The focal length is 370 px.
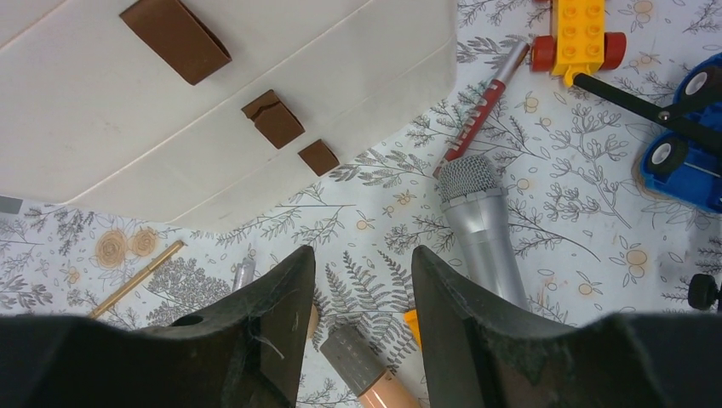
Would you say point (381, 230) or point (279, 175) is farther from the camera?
point (381, 230)

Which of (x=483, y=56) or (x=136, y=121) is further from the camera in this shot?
(x=483, y=56)

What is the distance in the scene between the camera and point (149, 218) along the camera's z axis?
0.835ft

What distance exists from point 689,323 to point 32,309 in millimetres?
528

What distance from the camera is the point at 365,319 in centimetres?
30.2

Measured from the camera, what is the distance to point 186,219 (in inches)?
11.05

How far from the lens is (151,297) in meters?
0.353

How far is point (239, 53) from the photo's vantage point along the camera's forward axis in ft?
0.531

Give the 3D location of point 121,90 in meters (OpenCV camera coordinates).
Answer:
(-0.102, -0.049, 0.153)

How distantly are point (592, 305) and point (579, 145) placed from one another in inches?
4.80

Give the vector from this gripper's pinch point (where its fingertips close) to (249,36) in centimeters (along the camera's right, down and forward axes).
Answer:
(-4.8, -9.2, 0.6)

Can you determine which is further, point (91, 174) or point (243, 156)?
point (243, 156)

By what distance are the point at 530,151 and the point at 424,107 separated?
9.4cm

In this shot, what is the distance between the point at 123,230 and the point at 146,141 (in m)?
0.241

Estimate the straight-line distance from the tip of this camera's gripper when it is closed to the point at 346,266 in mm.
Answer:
167

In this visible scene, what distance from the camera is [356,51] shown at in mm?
202

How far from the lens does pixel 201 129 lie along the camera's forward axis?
0.644 feet

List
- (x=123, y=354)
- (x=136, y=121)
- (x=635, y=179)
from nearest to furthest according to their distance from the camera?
(x=123, y=354) < (x=136, y=121) < (x=635, y=179)

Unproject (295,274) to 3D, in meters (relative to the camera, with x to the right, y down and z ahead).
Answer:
(-0.021, 0.020, 0.109)

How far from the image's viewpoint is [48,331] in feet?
0.109

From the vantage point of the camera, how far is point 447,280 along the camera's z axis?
4.04 inches

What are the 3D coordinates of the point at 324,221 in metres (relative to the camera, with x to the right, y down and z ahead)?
(-0.035, 0.012, 0.325)

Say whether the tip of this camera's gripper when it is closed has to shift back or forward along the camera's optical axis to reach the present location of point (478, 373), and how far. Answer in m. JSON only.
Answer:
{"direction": "back", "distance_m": 0.087}

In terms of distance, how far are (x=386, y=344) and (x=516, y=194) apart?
0.159 metres

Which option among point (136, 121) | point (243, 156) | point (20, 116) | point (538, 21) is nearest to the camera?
point (20, 116)

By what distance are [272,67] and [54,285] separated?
14.85 inches

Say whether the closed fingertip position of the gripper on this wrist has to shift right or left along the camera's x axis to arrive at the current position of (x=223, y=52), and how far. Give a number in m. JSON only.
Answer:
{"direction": "left", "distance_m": 0.056}
